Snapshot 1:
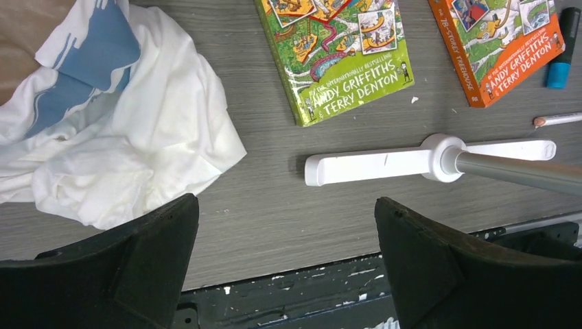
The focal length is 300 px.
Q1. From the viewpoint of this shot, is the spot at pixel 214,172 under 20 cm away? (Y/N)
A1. N

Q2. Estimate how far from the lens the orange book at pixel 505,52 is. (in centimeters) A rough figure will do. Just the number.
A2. 35

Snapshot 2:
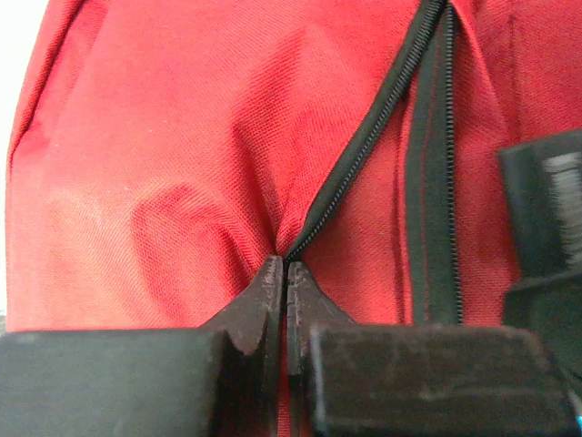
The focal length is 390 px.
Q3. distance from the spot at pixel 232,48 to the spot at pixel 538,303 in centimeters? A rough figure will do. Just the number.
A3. 13

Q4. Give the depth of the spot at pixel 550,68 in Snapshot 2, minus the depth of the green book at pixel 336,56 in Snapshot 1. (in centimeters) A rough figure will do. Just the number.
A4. -16

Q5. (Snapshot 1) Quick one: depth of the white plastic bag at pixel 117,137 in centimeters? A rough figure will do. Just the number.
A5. 24

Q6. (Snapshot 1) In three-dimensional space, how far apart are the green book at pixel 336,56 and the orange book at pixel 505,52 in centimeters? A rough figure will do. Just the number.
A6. 22

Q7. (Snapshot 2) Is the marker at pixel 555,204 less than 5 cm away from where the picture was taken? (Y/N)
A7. N

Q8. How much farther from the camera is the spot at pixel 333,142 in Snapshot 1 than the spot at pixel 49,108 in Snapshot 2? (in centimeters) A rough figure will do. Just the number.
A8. 14

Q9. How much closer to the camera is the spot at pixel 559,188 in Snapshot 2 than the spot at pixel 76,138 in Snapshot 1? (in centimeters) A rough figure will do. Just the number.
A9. 14

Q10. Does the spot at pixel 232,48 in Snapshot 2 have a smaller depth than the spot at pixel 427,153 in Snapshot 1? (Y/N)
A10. Y

